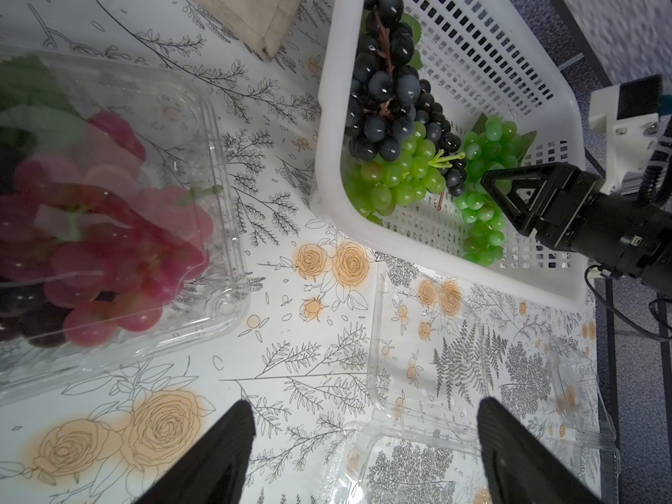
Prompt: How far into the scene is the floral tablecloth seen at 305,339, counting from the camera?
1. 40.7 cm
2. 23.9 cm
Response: 2.

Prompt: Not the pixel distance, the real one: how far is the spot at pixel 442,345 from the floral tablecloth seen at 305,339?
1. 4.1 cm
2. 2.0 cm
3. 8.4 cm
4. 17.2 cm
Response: 4.

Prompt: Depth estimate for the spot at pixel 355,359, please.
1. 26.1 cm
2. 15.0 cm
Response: 1.

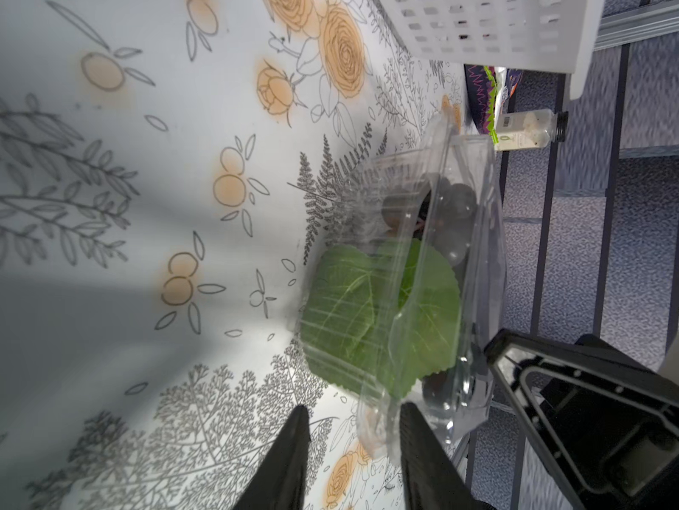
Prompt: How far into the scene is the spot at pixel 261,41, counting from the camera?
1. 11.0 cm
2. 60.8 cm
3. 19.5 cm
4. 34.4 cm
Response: 1.

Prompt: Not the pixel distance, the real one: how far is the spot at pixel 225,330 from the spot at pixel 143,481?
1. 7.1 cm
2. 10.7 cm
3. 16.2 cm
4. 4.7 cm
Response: 4.

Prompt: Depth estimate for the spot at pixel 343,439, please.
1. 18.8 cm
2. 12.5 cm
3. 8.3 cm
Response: 1.

